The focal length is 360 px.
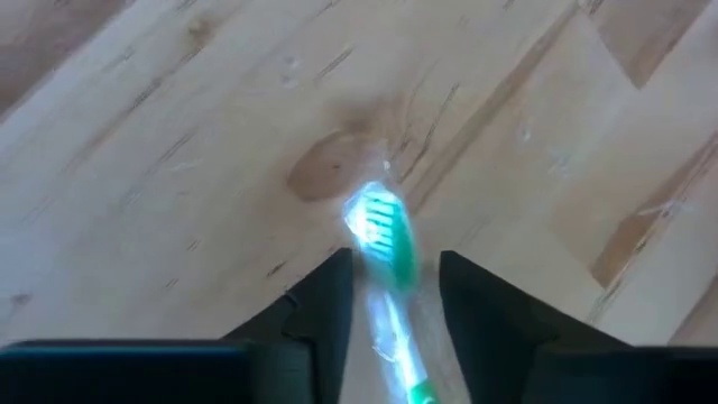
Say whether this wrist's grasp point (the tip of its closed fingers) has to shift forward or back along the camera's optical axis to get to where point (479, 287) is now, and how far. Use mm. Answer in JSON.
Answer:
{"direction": "back", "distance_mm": 32}

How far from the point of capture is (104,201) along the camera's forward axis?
9.1cm

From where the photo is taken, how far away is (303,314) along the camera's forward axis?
67 mm

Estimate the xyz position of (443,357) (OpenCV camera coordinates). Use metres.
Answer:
(0.027, 0.050, 0.119)

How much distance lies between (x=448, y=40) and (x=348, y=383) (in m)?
0.110

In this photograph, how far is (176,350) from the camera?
0.115 feet

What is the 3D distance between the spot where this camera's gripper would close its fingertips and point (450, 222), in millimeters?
25

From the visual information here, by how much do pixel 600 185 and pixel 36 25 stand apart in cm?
17.6

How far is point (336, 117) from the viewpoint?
4.14 inches

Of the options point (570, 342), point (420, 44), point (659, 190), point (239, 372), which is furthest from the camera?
point (659, 190)

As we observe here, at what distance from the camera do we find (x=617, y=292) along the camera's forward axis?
0.143 metres

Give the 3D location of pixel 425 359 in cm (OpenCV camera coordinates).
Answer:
(2.1, 4.9, 11.6)

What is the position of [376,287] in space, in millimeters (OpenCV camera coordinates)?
(4, 24, 107)

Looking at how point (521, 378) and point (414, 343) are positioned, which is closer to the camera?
point (521, 378)

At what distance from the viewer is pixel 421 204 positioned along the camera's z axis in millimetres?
115

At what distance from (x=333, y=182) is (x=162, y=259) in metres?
0.051

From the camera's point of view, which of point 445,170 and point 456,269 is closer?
point 456,269

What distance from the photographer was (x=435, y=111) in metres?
0.114

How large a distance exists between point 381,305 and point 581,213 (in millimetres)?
84

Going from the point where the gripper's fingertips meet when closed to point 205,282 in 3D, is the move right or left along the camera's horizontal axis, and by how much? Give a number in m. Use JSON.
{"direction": "left", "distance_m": 0.053}

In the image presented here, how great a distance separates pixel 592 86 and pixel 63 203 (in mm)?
168

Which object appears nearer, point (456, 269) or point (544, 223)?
point (456, 269)

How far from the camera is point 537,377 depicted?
5.8cm

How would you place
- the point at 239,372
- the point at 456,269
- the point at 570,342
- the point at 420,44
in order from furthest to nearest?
1. the point at 420,44
2. the point at 456,269
3. the point at 570,342
4. the point at 239,372

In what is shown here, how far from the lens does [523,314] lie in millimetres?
66

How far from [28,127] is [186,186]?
37 mm

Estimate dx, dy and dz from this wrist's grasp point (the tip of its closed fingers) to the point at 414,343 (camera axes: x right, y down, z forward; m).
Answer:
(0.006, 0.024, 0.003)
